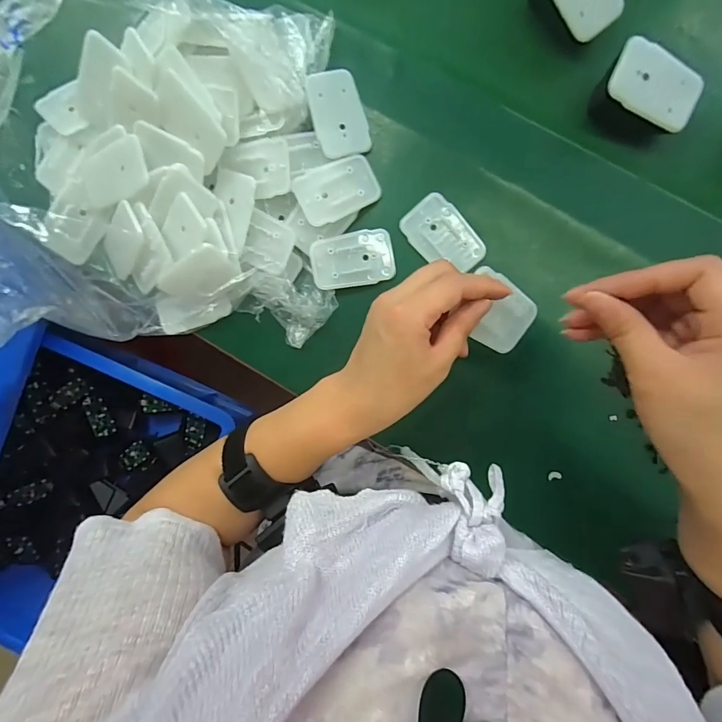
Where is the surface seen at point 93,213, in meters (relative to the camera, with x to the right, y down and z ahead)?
(-0.235, -0.130, 0.358)

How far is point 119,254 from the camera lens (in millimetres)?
365

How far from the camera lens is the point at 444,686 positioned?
0.17 metres

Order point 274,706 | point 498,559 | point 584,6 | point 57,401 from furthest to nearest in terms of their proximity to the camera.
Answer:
point 57,401 → point 584,6 → point 498,559 → point 274,706

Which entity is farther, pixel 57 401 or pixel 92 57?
pixel 57 401

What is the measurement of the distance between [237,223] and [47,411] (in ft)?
1.55

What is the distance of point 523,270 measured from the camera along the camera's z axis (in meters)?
0.35

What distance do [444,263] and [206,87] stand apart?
0.23 metres

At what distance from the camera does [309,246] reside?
353mm

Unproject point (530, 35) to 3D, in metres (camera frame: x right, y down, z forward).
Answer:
(0.139, -0.267, 0.335)

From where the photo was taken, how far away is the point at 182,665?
164 millimetres

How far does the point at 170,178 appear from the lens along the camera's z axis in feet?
1.05

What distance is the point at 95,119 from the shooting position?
1.124 feet

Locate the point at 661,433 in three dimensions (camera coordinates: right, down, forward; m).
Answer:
(0.157, 0.038, 0.214)

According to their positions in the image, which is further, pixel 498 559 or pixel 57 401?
pixel 57 401

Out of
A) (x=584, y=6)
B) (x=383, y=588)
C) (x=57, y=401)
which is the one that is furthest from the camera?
(x=57, y=401)

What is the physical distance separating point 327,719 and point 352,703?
11 millimetres

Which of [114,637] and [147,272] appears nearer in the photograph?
[114,637]

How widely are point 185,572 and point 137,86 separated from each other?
346 millimetres

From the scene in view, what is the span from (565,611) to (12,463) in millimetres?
744

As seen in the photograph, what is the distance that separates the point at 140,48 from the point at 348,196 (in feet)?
0.60

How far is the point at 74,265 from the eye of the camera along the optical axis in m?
0.37

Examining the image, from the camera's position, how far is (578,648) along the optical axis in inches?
7.19
